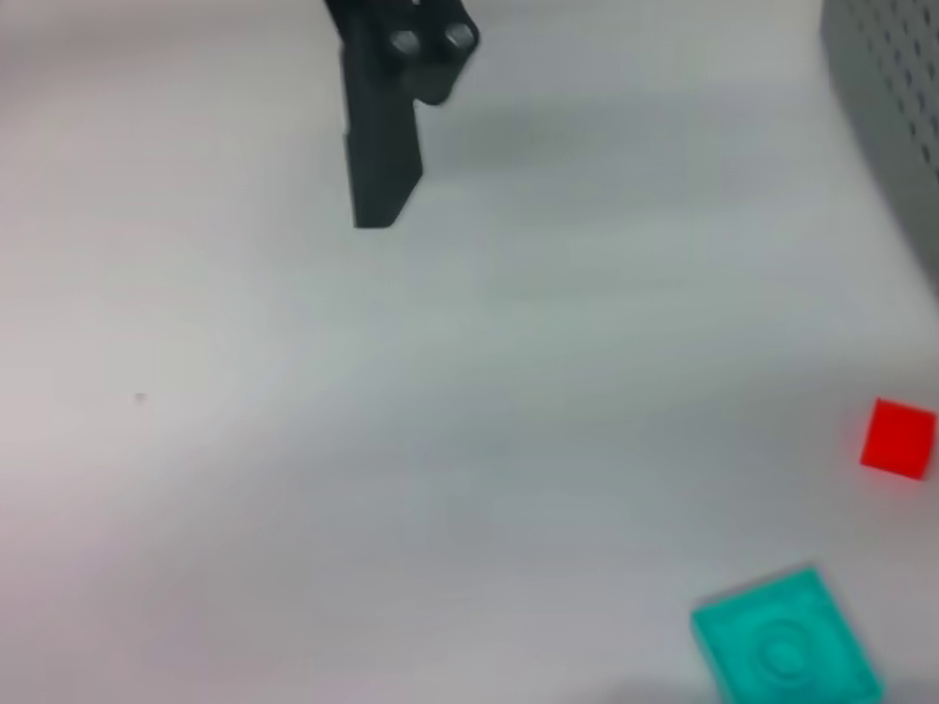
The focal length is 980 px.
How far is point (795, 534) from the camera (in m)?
0.248
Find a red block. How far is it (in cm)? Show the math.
Pixel: (900, 437)
Edge pixels: (892, 471), (908, 407)
Span in the image = sqrt((908 - 892)^2 + (471 - 407)^2) = 66 px
Real span ≈ 1.7 cm
Depth = focal length * real span / span in the image = 980 * 1.7 / 66 = 25.2 cm
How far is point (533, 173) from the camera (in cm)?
33.8
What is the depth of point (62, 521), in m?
0.270
